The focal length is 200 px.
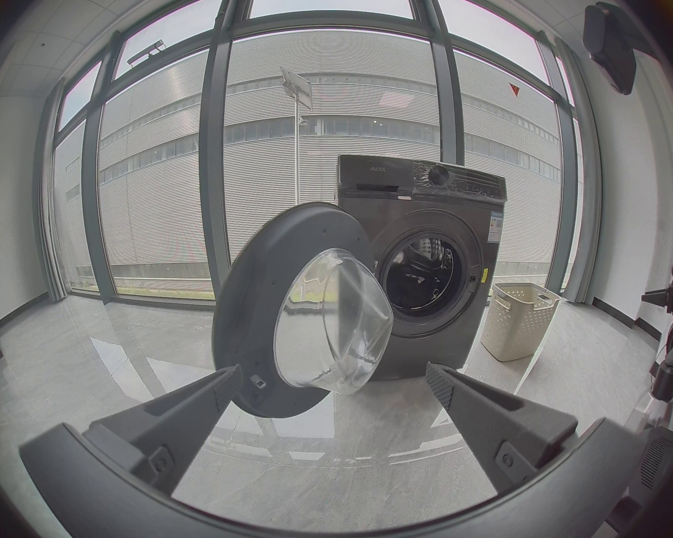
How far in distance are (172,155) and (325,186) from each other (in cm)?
110.6

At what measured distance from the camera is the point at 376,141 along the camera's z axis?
1.03 m

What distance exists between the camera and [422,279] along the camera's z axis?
2.283 ft

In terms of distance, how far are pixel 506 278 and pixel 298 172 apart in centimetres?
178.9

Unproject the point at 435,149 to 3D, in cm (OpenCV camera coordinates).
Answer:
(63.3, -75.3, 105.0)

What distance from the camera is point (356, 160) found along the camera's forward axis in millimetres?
488

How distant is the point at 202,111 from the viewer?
2.580ft

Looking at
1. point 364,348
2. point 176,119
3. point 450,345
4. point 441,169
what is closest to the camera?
point 364,348

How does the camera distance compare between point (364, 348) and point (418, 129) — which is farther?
point (418, 129)

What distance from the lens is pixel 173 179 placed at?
102.2cm

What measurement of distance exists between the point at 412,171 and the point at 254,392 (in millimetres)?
619

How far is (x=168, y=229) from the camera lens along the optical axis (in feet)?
3.70

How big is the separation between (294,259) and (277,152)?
1058 mm

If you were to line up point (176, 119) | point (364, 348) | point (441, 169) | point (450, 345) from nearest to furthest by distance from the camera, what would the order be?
point (364, 348), point (441, 169), point (450, 345), point (176, 119)

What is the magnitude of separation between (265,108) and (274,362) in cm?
135.0

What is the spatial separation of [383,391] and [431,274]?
1.631 ft

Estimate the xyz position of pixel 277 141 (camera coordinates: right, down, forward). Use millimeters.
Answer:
(-346, -763, 1014)

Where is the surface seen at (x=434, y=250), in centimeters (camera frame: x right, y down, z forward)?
(34.0, -6.4, 64.3)

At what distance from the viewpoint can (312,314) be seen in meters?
0.32

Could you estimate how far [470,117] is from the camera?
0.91 m

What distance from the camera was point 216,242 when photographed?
1061mm

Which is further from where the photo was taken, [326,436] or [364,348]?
[326,436]

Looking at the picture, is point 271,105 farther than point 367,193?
Yes
